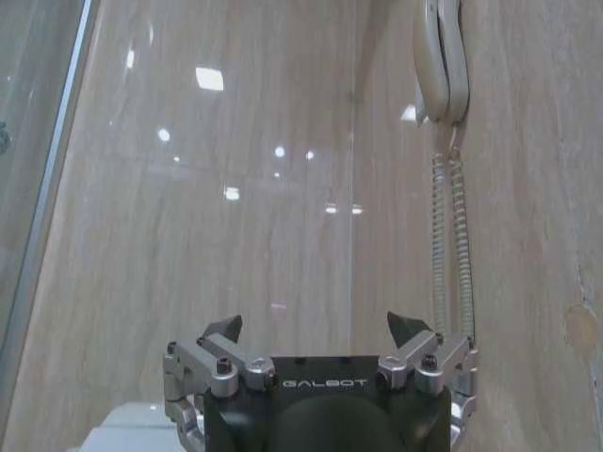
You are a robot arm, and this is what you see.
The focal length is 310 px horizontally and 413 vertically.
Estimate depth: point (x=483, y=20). 43.5 centimetres
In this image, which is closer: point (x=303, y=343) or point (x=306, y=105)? point (x=303, y=343)
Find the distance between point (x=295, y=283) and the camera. 107.5 centimetres
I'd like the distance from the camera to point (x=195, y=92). 118.2 centimetres
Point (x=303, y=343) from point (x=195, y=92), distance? 82.0 centimetres
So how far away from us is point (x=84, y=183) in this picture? 106.2 centimetres
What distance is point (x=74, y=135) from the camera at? 109.2 centimetres
